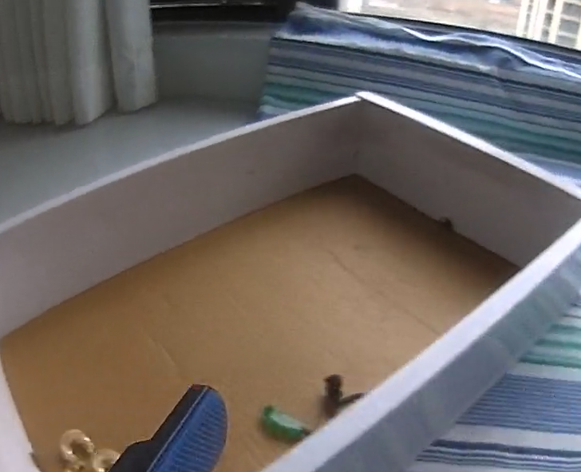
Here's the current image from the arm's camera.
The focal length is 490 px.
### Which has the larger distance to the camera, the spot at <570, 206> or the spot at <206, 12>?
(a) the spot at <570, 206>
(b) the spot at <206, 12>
b

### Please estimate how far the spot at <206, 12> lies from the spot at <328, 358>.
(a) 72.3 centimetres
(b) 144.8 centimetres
a

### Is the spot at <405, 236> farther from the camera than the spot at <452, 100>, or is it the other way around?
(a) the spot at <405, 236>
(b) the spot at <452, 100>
b

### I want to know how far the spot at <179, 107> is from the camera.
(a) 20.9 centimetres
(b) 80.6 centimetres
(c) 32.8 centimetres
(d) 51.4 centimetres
b

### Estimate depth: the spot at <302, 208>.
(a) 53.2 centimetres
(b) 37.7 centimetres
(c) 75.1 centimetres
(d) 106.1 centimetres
a

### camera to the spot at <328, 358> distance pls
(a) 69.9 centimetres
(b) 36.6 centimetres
b

